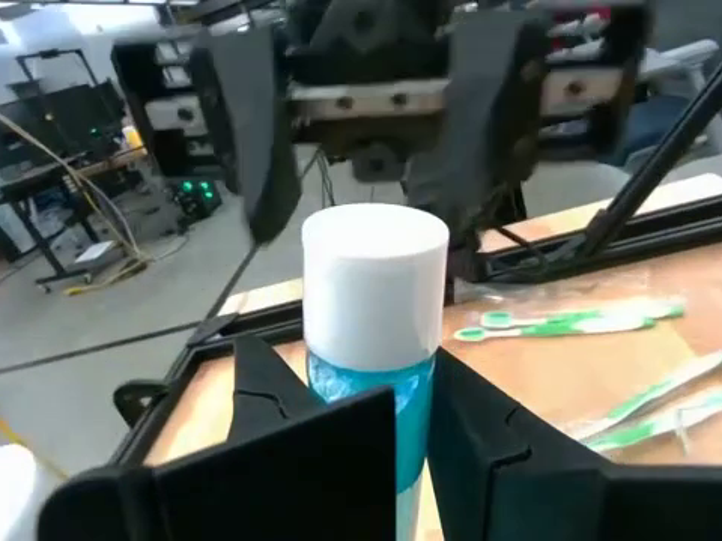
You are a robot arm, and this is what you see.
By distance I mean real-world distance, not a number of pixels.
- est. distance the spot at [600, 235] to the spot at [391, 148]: 16.6in
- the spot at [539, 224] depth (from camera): 26.4in
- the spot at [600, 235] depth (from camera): 20.8in
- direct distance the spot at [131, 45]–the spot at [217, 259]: 141.4in
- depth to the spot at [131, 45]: 6.5in
